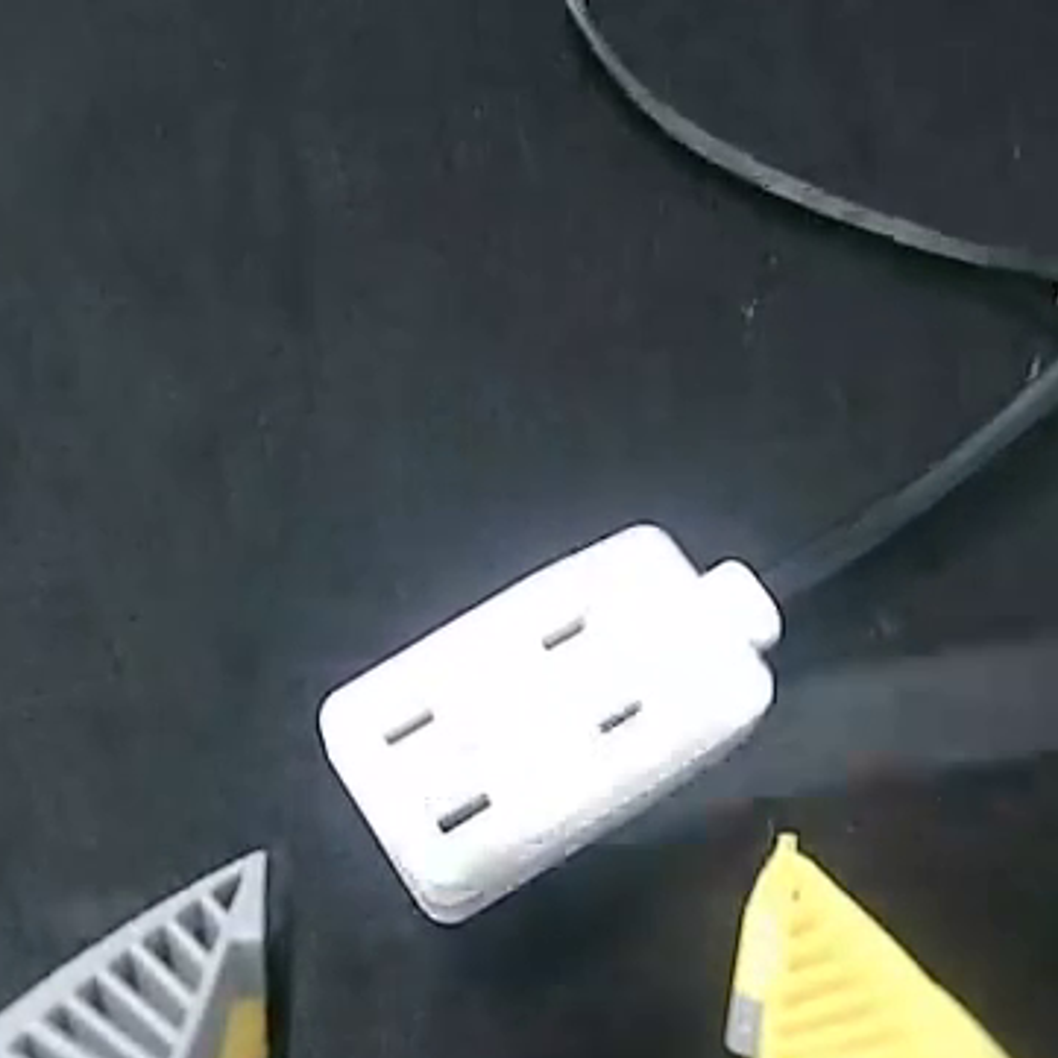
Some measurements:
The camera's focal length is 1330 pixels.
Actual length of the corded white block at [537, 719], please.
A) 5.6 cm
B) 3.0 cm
A
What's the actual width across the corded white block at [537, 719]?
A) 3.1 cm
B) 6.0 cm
A
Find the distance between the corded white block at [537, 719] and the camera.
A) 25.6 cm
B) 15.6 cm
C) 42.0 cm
B
